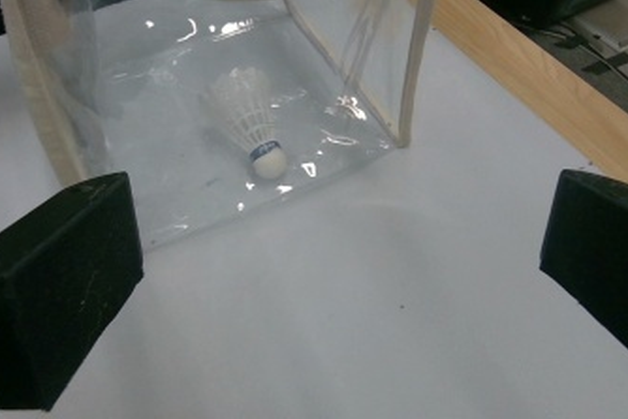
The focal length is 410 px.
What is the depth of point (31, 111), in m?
0.183
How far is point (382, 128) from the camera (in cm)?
34.9
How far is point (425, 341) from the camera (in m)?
0.258
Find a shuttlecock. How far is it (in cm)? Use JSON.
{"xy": [237, 94], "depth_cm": 36.6}
